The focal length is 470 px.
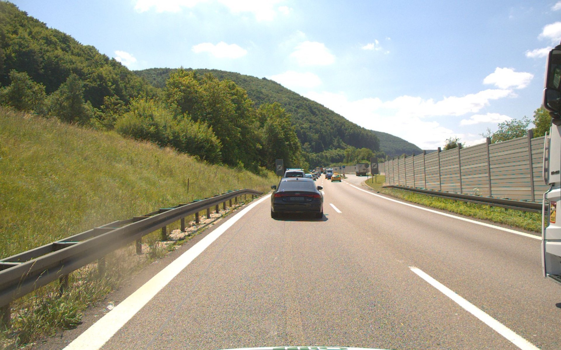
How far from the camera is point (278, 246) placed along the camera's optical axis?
404 inches

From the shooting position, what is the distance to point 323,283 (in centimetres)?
679

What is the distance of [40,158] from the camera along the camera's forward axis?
1611 centimetres

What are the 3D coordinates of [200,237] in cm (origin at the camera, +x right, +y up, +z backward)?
(-207, -152, -1155)

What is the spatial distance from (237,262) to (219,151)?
54605mm

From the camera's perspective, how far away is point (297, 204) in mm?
15820

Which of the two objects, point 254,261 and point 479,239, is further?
point 479,239

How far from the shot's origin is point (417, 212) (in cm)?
1979

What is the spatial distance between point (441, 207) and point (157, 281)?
57.3 feet

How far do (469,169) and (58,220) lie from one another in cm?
2051

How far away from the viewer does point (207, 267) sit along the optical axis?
7793 millimetres

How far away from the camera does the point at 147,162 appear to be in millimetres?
26179

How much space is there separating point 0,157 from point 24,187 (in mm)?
2019

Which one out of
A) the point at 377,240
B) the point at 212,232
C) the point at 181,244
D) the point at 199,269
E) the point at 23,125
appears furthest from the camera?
the point at 23,125

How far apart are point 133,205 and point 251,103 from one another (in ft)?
218

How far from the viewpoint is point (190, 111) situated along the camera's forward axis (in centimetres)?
6639

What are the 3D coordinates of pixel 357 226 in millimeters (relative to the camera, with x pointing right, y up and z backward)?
(2206, -1581, -14308)

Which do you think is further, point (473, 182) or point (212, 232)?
point (473, 182)

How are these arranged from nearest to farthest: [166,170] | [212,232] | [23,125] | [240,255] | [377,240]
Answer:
1. [240,255]
2. [377,240]
3. [212,232]
4. [23,125]
5. [166,170]

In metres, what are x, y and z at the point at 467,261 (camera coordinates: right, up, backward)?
(3.36, -1.57, -8.67)

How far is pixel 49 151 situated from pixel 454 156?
21088 millimetres

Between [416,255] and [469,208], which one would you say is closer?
[416,255]

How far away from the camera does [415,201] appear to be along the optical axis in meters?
26.6
